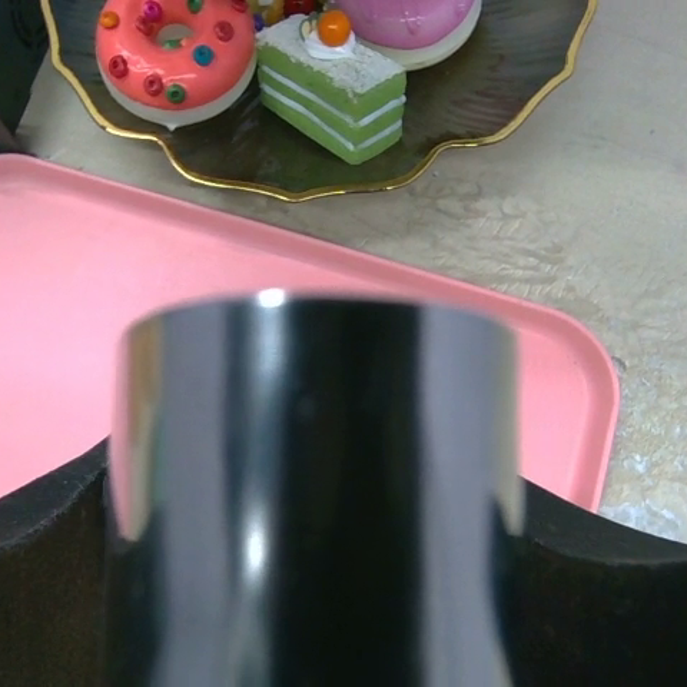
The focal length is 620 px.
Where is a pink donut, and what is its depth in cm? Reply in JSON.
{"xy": [172, 43], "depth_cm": 25.2}
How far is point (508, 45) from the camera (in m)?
0.274
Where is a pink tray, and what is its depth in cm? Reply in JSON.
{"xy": [50, 251], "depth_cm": 28.0}
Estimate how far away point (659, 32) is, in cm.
29.9
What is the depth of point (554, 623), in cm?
6.0
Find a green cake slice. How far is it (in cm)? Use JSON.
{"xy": [337, 96], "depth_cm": 24.0}
